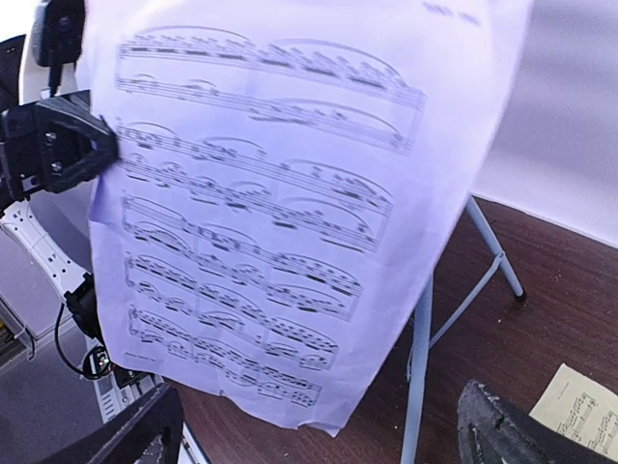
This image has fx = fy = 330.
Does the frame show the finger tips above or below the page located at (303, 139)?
below
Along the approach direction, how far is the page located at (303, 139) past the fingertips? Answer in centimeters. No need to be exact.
8
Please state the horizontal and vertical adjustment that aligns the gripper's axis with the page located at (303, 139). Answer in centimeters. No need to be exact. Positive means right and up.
-1, 7
